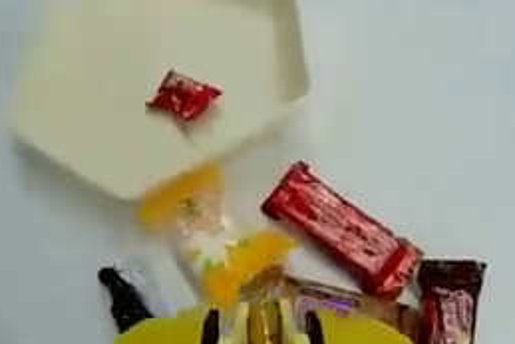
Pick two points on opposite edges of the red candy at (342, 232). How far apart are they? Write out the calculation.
Actual size ≈ 2.6 cm
Opposite edges: (328, 253), (359, 211)
Size in pixels = sqrt((359 - 328)^2 + (253 - 211)^2) = 52 px
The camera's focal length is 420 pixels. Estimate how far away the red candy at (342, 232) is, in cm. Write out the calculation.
Depth = focal length * actual size / size in pixels = 420 * 2.6 / 52 = 21.0 cm
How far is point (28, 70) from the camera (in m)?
0.265
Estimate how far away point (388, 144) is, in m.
0.247
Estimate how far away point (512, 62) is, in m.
0.281
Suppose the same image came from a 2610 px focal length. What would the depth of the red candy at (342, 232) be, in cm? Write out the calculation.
Depth = focal length * actual size / size in pixels = 2610 * 2.6 / 52 = 130.5 cm
